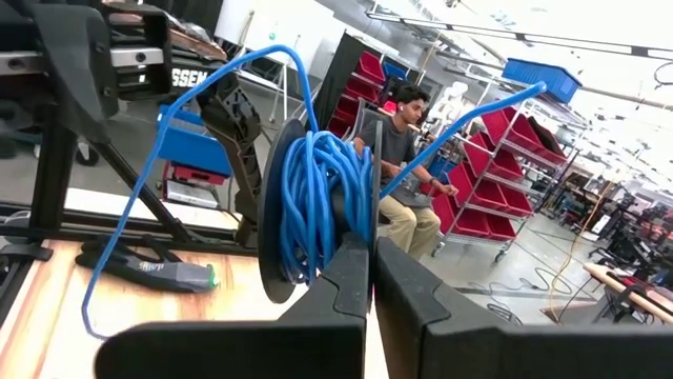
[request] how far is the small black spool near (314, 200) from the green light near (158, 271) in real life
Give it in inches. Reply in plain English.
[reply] The distance from the green light near (158, 271) to the small black spool near (314, 200) is 22.9 in.
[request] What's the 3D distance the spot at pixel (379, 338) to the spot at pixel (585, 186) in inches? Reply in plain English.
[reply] The estimated distance from the spot at pixel (585, 186) to the spot at pixel (379, 338) is 234.1 in.
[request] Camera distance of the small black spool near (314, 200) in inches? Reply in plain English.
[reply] The small black spool near (314, 200) lies at roughly 4.4 in from the camera.
